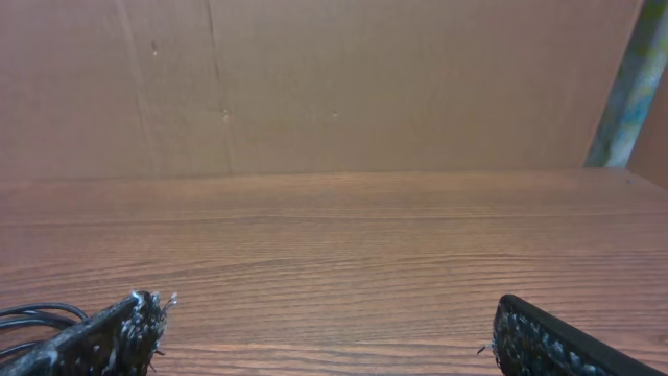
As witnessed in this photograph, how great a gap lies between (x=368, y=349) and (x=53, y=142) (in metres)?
0.666

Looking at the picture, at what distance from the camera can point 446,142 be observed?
0.616m

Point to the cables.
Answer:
(38, 315)

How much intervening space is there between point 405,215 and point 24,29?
26.16 inches

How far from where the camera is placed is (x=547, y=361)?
0.073 m

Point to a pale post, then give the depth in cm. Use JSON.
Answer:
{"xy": [631, 85], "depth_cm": 57.3}

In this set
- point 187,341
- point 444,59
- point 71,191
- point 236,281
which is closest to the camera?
point 187,341

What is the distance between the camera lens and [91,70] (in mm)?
562

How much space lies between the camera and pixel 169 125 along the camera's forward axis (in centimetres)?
60.1

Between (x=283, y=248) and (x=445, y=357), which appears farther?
(x=283, y=248)

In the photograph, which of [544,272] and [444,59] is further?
[444,59]

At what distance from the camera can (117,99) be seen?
0.582m

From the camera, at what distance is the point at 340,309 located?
1.103 ft

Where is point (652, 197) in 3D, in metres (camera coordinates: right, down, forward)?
(0.504, 0.018, 0.525)

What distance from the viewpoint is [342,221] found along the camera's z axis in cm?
48.2

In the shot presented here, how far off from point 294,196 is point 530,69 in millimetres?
447

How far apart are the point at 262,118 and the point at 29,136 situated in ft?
1.401

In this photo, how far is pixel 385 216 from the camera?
1.611 ft

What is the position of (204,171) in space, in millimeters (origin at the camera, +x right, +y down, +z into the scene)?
(-240, -27, 639)
